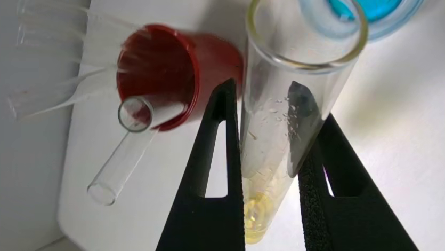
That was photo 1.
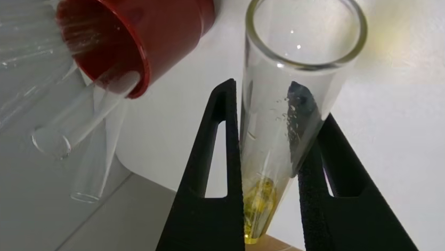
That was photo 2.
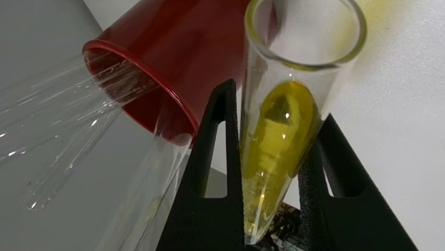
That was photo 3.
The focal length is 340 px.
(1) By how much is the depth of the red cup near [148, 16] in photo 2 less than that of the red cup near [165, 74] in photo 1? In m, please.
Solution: 0.086
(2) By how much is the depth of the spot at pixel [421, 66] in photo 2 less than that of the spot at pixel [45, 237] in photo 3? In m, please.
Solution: 0.204
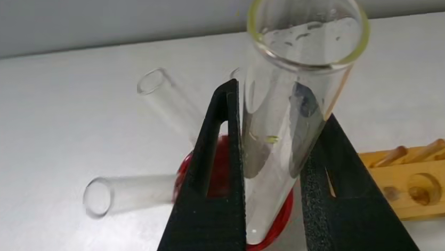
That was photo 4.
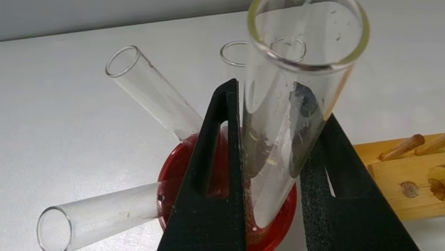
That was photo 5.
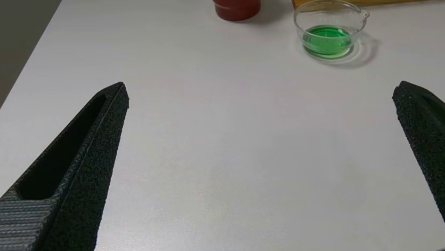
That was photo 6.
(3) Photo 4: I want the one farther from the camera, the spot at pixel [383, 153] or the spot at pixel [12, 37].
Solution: spot at pixel [12, 37]
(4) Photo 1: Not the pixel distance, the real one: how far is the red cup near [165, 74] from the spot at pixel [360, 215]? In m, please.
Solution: 0.245
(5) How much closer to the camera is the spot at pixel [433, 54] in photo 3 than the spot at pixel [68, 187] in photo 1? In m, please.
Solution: 0.330
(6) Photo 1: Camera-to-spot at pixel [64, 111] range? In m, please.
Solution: 0.459
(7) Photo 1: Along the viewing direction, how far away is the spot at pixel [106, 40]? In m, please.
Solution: 0.407
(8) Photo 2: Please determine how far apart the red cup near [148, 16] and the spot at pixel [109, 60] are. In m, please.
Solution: 0.068
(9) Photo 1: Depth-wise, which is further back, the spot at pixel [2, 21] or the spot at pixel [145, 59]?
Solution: spot at pixel [2, 21]
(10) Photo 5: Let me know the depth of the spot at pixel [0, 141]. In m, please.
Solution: 0.326
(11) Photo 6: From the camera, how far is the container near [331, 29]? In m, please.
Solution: 0.445
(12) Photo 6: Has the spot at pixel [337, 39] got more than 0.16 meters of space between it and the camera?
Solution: yes
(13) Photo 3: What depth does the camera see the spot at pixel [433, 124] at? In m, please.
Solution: 0.205
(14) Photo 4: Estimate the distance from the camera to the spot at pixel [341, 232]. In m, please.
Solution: 0.072
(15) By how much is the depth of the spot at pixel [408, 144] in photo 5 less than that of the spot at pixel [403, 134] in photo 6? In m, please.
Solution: 0.103
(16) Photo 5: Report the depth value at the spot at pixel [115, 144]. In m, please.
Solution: 0.317
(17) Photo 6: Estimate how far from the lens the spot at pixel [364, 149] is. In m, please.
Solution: 0.329
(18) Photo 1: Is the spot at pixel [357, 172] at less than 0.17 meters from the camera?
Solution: yes
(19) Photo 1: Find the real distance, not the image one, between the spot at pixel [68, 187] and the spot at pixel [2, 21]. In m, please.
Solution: 0.243
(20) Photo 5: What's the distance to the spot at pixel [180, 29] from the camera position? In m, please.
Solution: 0.346
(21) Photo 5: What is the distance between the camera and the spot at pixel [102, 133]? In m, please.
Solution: 0.322
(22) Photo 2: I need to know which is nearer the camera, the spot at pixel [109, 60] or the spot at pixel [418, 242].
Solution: spot at pixel [109, 60]
